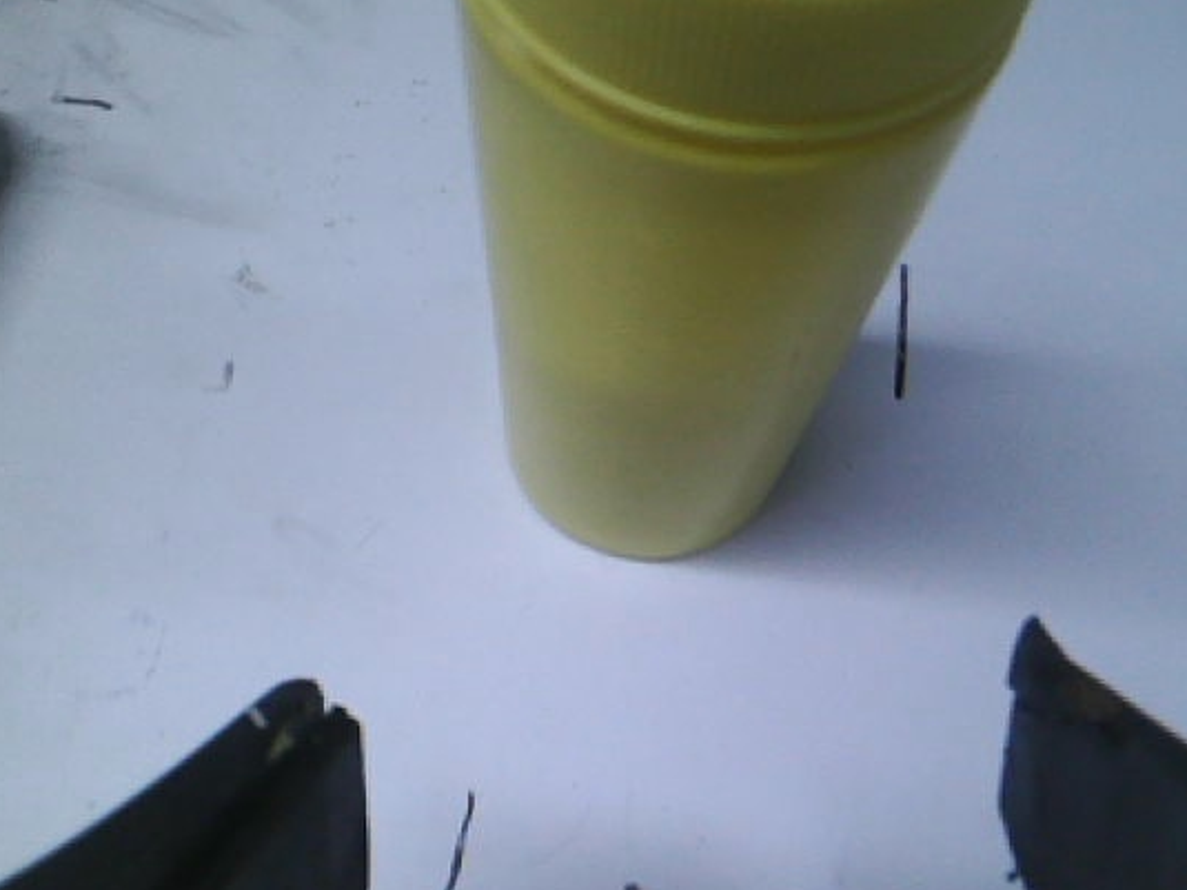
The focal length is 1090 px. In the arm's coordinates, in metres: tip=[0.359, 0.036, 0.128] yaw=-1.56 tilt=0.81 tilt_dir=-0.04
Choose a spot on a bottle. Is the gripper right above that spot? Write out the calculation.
Bottle: at (717, 127)
Going straight down, the gripper lands at: (650, 858)
Offset right in the image ≈ 0.003 m
Offset up in the image ≈ 0.052 m
Image right, in the arm's axes = (cos(yaw), sin(yaw)) = (cos(-1.56), sin(-1.56)) = (0.011, -1.000)
Image up, in the arm's axes = (-sin(yaw), cos(yaw)) = (1.000, 0.011)
Move = offset right · image right + offset up · image up = 0.003 · (0.011, -1.000) + 0.052 · (1.000, 0.011) = (0.052, -0.002) m
New position = tip + move = (0.359, 0.036) + (0.052, -0.002) = (0.411, 0.034) m
Distance to move = √(0.052² + (-0.002)²) = 0.052 m
Lined up (within 0.02 m)? 0.052 ≥ 0.02, so no
